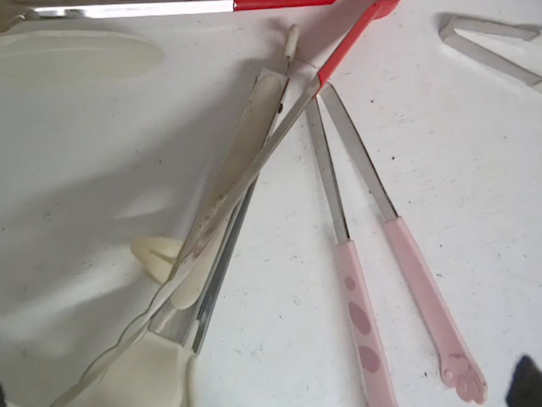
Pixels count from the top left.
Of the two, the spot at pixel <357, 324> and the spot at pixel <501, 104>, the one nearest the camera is the spot at pixel <357, 324>.
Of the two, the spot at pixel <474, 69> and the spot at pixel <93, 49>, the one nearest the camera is the spot at pixel <93, 49>.
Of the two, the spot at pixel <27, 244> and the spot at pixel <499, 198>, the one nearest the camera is the spot at pixel <27, 244>.
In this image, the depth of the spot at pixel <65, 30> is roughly 22.7 centimeters.
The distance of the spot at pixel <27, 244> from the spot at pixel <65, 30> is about 9.2 centimeters.
